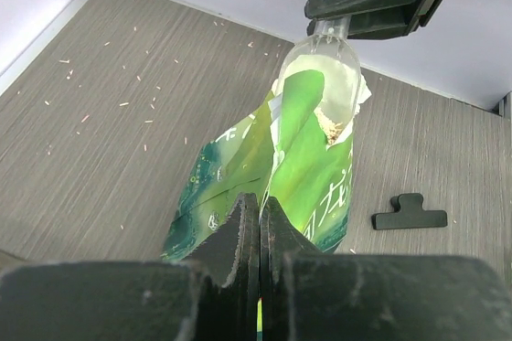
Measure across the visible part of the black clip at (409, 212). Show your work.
True span ≈ 4.3 cm
Opposite edges: (408, 194), (410, 228)
Span in the image = √((410 - 408)² + (228 - 194)²) = 34 px
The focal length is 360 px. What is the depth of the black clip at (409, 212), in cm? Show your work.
Distance from the camera = focal length × true span / span in the image = 360 × 4.3 / 34 = 45.5 cm
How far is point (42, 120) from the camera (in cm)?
46.3
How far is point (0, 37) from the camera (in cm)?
48.7
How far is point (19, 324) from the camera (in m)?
0.03
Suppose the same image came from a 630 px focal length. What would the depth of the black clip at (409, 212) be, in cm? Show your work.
Distance from the camera = focal length × true span / span in the image = 630 × 4.3 / 34 = 79.7 cm
